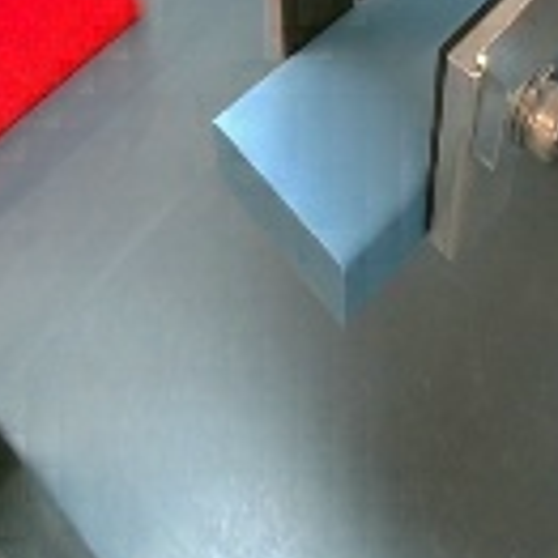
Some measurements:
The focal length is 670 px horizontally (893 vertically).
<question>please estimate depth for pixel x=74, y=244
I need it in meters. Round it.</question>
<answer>0.28</answer>
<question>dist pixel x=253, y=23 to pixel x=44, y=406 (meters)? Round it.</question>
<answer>0.16</answer>
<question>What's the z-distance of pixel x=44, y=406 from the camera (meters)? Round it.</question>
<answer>0.24</answer>
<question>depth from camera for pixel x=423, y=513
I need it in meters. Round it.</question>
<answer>0.21</answer>
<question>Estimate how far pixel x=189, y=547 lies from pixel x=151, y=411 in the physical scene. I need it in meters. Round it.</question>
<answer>0.04</answer>
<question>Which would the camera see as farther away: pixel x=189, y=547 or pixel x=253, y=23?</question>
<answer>pixel x=253, y=23</answer>
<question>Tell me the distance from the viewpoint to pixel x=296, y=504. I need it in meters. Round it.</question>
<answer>0.22</answer>
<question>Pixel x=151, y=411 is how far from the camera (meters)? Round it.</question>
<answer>0.24</answer>
